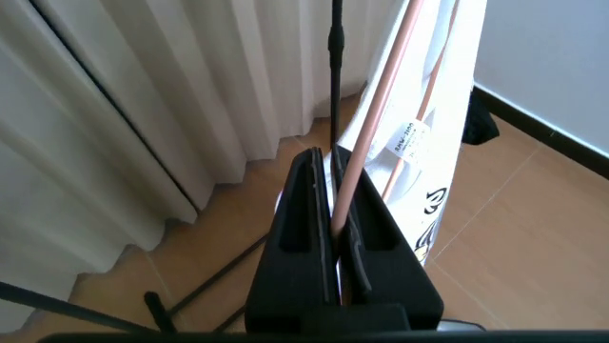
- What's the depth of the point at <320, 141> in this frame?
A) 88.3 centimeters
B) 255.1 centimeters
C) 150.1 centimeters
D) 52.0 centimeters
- C)
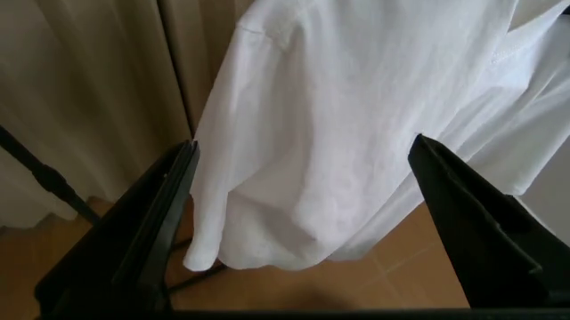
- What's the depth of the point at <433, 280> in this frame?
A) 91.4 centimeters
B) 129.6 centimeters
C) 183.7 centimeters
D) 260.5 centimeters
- B)
